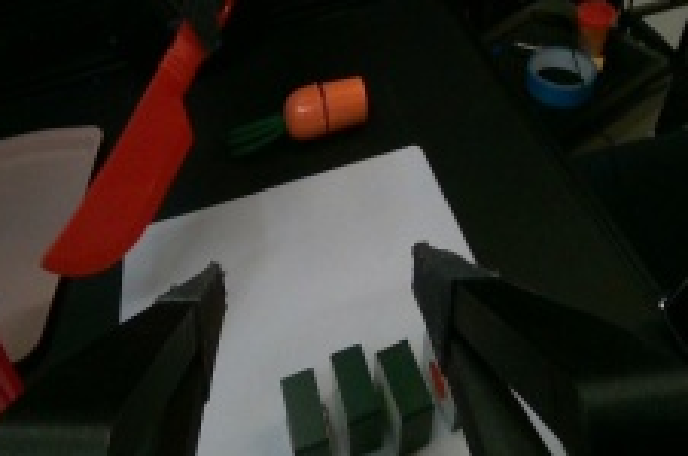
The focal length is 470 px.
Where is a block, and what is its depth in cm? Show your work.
Position in the image: (360, 396)
Endpoints: (339, 404), (378, 396)
Size in pixels = √((378 - 339)² + (404 - 396)²) = 40 px
True size ≈ 2.1 cm
Depth = focal length · true size / size in pixels = 470 · 2.1 / 40 = 24.7 cm
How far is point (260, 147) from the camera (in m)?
0.442
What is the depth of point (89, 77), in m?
0.584
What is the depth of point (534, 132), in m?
0.406
